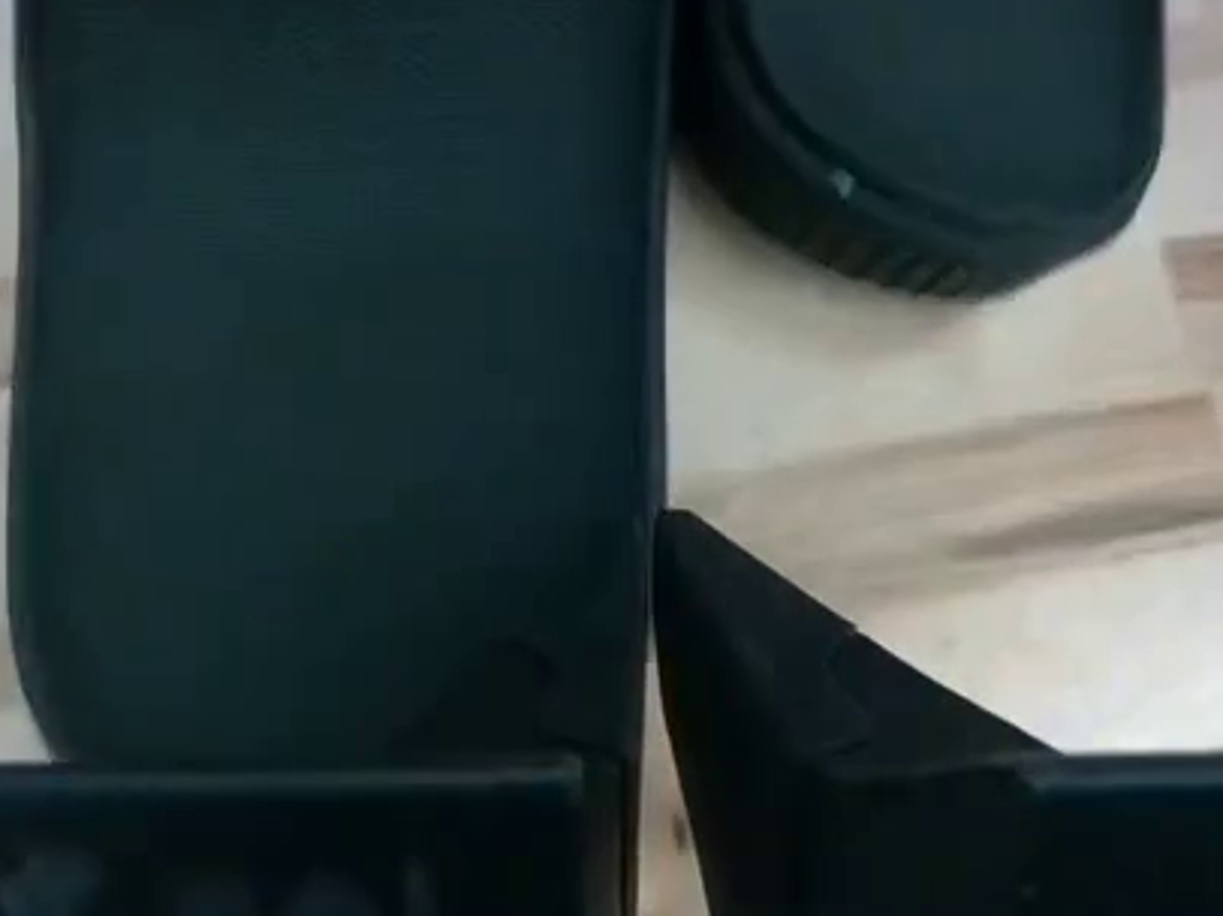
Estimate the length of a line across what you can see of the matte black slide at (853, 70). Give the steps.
Actual size ≈ 7.8 cm
Edges: (682, 70), (1161, 70)
Size in pixels = 1161 - 682 = 479 px
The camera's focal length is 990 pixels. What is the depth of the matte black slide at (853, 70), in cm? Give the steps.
Distance from the camera = focal length * actual size / size in pixels = 990 * 7.8 / 479 = 16.1 cm
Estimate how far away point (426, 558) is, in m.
0.14
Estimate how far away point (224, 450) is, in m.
0.14
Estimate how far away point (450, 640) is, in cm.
13.6
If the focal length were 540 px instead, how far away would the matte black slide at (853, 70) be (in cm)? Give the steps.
Distance from the camera = focal length * actual size / size in pixels = 540 * 7.8 / 479 = 8.8 cm
